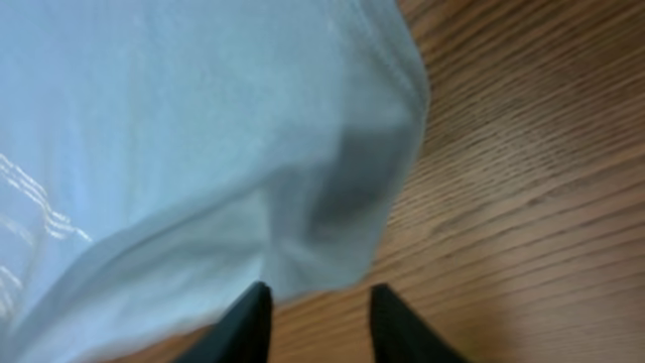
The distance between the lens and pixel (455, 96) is 13.0cm.
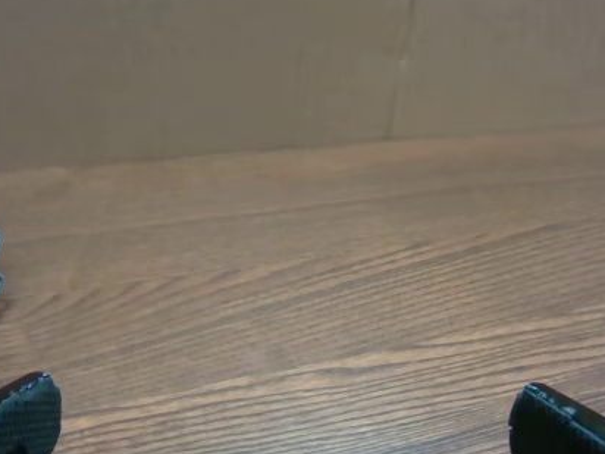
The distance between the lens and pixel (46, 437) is 9.0cm.
